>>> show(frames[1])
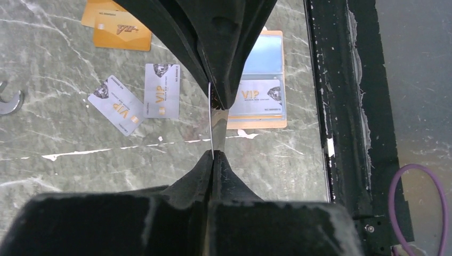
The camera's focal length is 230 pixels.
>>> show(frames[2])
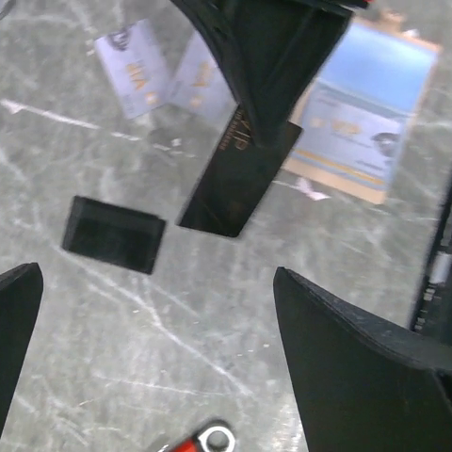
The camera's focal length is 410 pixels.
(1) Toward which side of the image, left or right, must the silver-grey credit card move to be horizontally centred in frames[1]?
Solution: right
